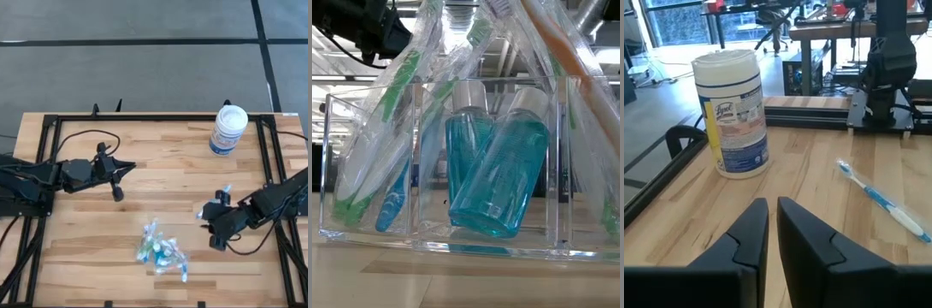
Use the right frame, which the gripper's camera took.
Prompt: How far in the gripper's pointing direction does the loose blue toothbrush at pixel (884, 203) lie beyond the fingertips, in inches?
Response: About 10.2 in along the axis.

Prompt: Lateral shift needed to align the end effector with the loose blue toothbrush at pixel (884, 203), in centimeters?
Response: Just about 18.7 cm to the right.

